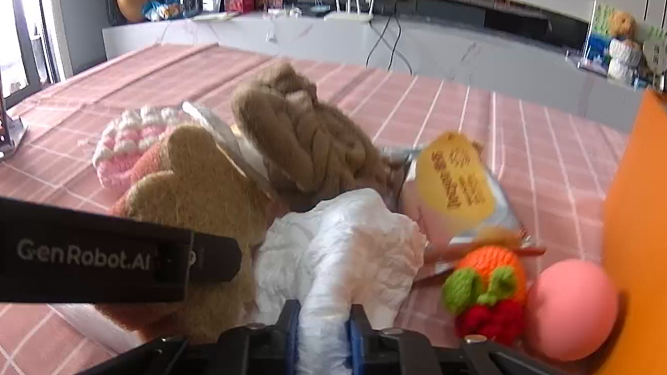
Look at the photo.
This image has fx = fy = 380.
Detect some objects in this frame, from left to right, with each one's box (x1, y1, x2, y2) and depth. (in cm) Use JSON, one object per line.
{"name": "pink white knitted item", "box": [93, 106, 192, 194], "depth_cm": 28.2}
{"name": "crocheted toy", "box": [233, 62, 390, 211], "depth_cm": 20.9}
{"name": "snack package", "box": [400, 132, 544, 279], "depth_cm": 22.8}
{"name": "crocheted toy", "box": [442, 246, 526, 345], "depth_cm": 16.5}
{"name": "pink ball", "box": [526, 259, 618, 361], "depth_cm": 14.8}
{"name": "brown plush toy", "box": [608, 11, 636, 40], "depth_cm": 102.2}

